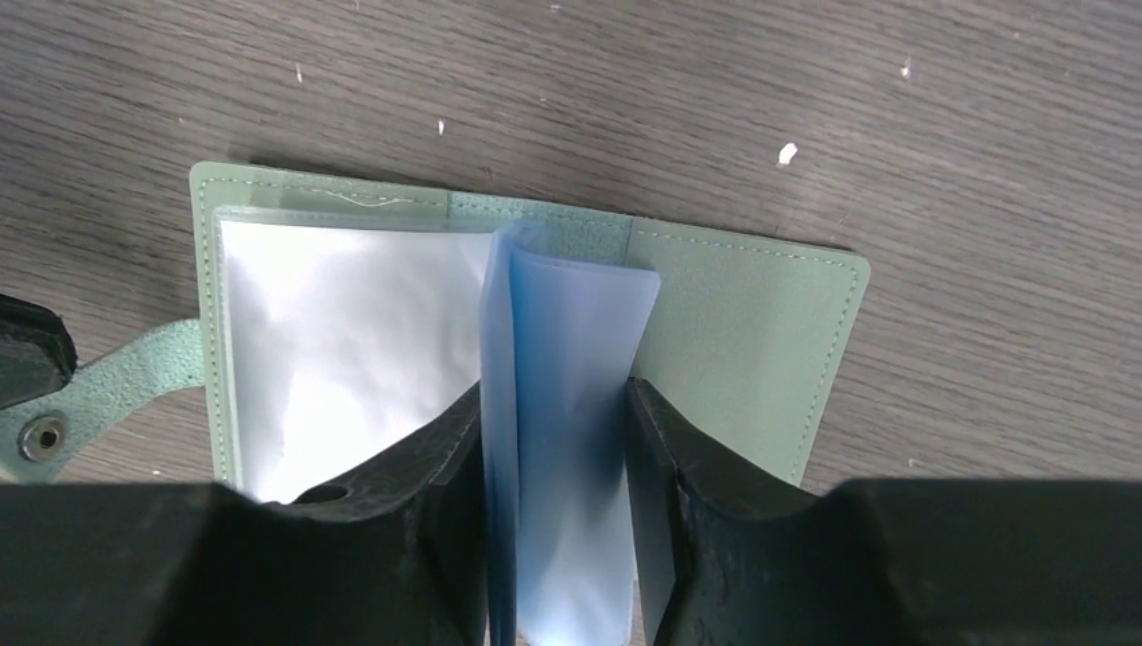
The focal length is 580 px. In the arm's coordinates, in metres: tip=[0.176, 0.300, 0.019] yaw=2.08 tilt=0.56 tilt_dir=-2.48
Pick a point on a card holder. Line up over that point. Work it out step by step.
Card holder: at (756, 337)
Going straight down, the gripper lands at: (562, 391)
Error right in the image ≈ 0.049 m
Error up in the image ≈ 0.013 m
Image right, in the arm's axes = (cos(yaw), sin(yaw)) = (cos(2.08), sin(2.08)) = (-0.487, 0.873)
Image up, in the arm's axes = (-sin(yaw), cos(yaw)) = (-0.873, -0.487)
Move = error right * image right + error up * image up = 0.049 * (-0.487, 0.873) + 0.013 * (-0.873, -0.487) = (-0.035, 0.036) m
New position = tip + move = (0.176, 0.300) + (-0.035, 0.036) = (0.141, 0.336) m
Distance to move = sqrt((-0.035)^2 + 0.036^2) = 0.050 m
Lined up to begin with (within 0.02 m)? 0.050 >= 0.02, so no
